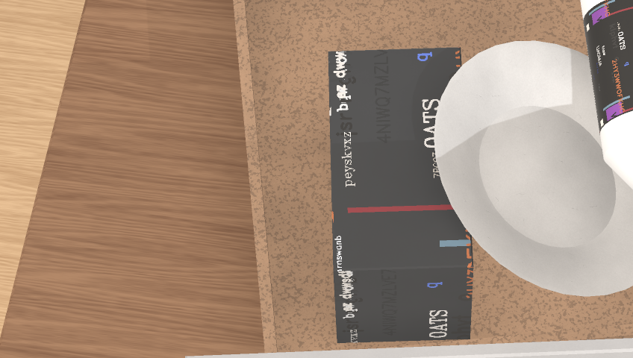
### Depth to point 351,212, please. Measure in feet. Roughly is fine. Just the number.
4

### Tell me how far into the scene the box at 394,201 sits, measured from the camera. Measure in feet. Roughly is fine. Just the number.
4

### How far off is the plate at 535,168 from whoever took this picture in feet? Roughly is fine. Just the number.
4

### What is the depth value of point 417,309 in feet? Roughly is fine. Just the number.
4

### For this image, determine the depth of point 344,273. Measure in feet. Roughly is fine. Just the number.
4

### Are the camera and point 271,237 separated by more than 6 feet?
No

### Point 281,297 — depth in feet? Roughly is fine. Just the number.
4

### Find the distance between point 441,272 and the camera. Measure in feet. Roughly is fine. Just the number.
4

